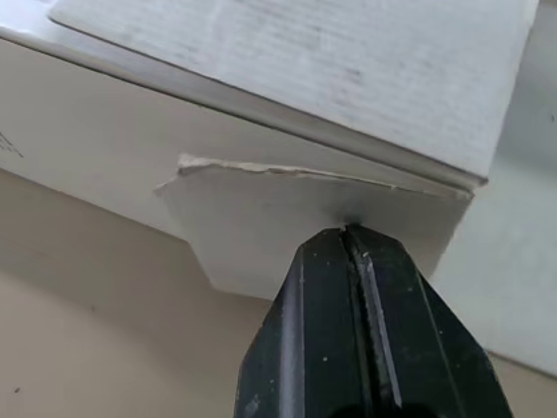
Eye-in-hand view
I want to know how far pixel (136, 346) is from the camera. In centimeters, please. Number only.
14.8
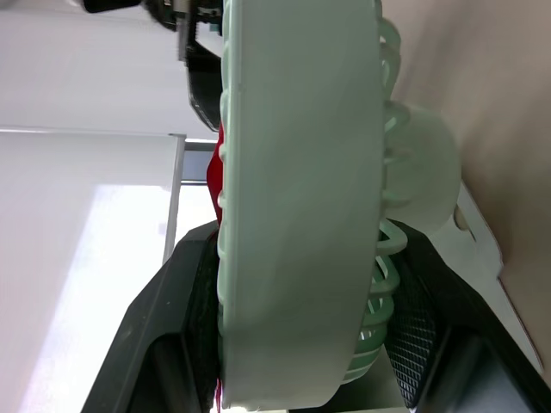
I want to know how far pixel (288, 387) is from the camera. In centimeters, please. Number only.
6.9
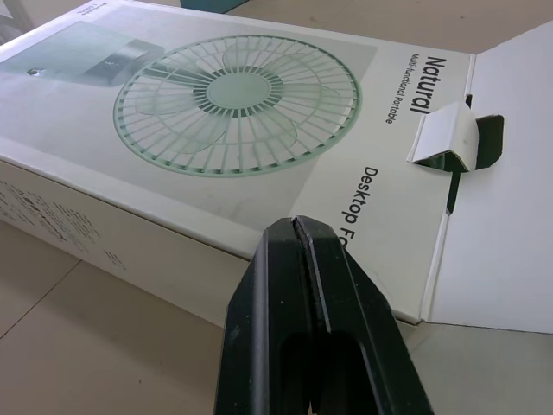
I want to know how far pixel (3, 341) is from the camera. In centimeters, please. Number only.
15.7
